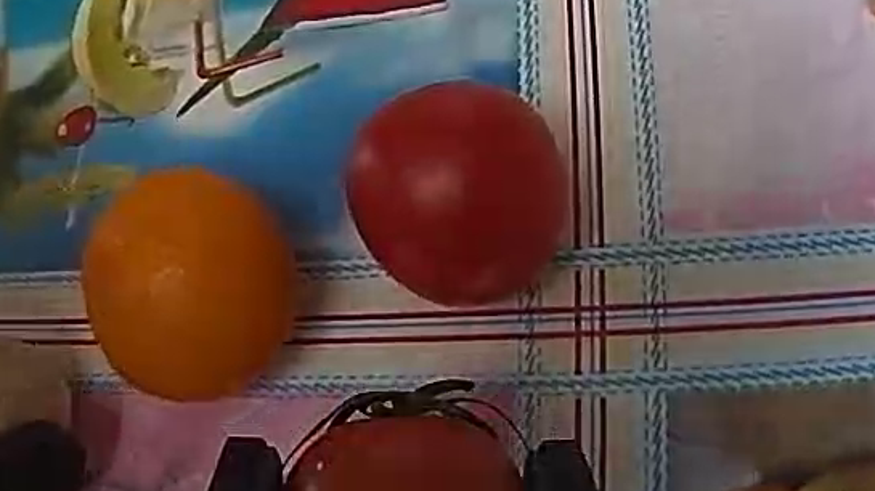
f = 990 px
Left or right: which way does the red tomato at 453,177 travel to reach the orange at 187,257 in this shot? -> Left
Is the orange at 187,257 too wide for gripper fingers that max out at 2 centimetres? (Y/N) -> Y
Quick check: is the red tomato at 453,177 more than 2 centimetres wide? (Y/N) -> Y
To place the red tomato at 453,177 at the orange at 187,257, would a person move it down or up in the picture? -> Down
